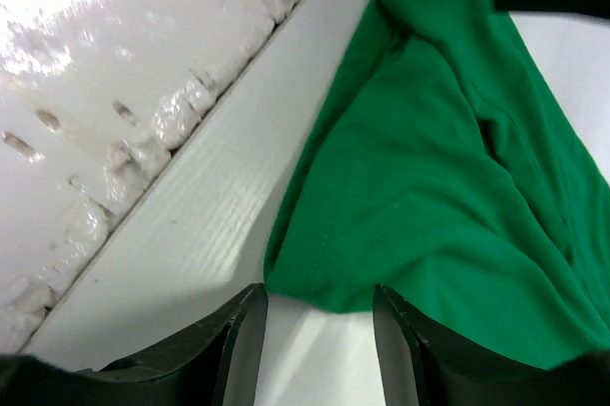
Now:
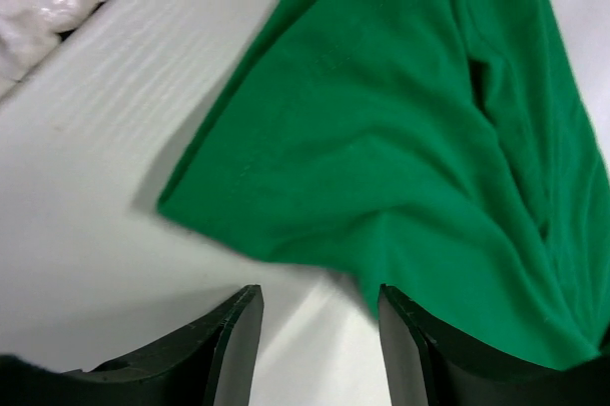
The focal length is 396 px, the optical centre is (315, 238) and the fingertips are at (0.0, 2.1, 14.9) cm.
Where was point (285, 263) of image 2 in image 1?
[355, 313]
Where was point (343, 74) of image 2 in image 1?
[381, 149]
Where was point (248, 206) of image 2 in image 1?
[326, 268]
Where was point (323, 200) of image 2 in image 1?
[379, 254]
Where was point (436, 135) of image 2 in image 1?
[461, 185]
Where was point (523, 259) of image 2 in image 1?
[555, 284]
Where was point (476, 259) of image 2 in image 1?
[513, 289]
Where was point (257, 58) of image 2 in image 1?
[318, 147]
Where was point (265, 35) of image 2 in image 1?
[320, 128]
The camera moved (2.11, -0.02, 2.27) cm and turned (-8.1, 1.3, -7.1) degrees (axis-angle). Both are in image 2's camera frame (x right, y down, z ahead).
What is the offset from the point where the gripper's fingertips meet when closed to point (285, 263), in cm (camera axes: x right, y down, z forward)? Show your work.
Same point in image 1: (355, 313)
Lens distortion: small
Corrected for the turn = (355, 313) rotated by (8.1, -1.3, 7.1) degrees = (339, 260)
Shift in x = 339 - 285 = 54 px
Pixels from centre = 339 - 315 = 24 px
Depth = (focal length · move right - pixels from centre · move ahead) / shift = (396 · 2.11 - 24 · 2.27) / 54 = (835.56 - 54.48) / 54 = 781.08 / 54 = 14.5 cm
Right of the camera = (x - centre x) · depth / focal length = (285 - 315) · 14.5 / 396 = -1.1 cm
Down from the camera = (y - centre y) · depth / focal length = (263 - 238) · 14.5 / 396 = 0.9 cm
From the fingertips = (right, down, depth) - fingertips = (-1.1, 0.9, 14.5) - (0.0, 2.1, 14.9) = (-1.1, -1.2, -0.4) cm
Between the fingers? maybe
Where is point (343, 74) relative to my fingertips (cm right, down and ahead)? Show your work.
Same point in image 1: (381, 149)
Lens distortion: small
Corrected for the turn = (381, 149) rotated by (8.1, -1.3, 7.1) degrees = (389, 97)
Shift in x = 389 - 343 = 46 px
Pixels from centre = 389 - 315 = 74 px
Depth = (focal length · move right - pixels from centre · move ahead) / shift = (396 · 2.11 - 74 · 2.27) / 46 = (835.56 - 167.98) / 46 = 667.58 / 46 = 14.5 cm
Right of the camera = (x - centre x) · depth / focal length = (343 - 315) · 14.5 / 396 = 1.0 cm
Down from the camera = (y - centre y) · depth / focal length = (74 - 238) · 14.5 / 396 = -6.0 cm
From the fingertips = (right, down, depth) - fingertips = (1.0, -6.0, 14.5) - (0.0, 2.1, 14.9) = (1.0, -8.1, -0.4) cm
Between the fingers? no
